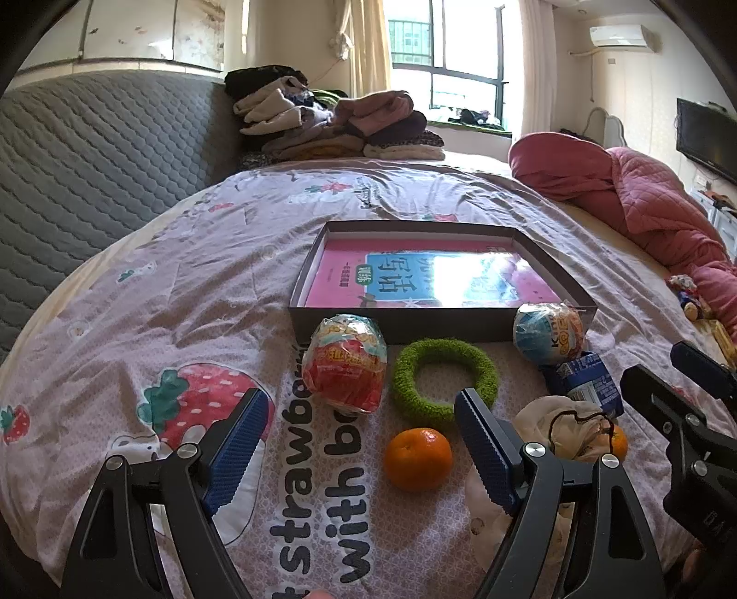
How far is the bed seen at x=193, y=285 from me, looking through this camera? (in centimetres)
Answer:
I'd estimate 30.8 cm.
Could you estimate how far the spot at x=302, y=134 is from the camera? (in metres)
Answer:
Maybe 1.106 m.
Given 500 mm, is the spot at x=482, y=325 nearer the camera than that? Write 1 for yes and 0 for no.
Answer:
1
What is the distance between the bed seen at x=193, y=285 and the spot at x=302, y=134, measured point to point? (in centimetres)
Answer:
approx 113.7 cm
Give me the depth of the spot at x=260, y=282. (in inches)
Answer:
12.4 in, roughly.
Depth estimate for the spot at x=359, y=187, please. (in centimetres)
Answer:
It's 63.7 cm away.
